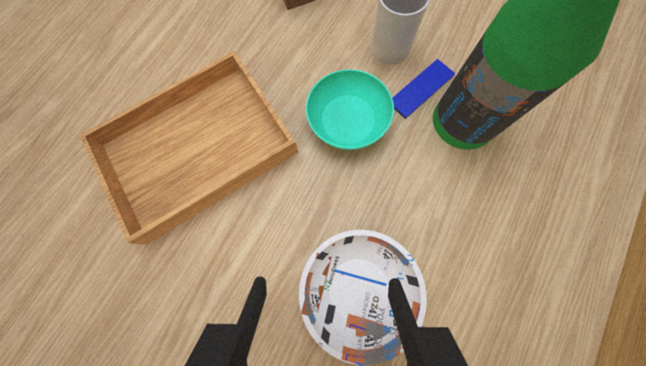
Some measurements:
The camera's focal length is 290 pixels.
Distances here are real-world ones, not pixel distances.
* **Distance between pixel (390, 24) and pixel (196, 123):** 20.7cm
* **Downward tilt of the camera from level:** 75 deg
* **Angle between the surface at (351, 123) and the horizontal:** 0 deg
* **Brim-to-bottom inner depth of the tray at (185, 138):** 2.2cm
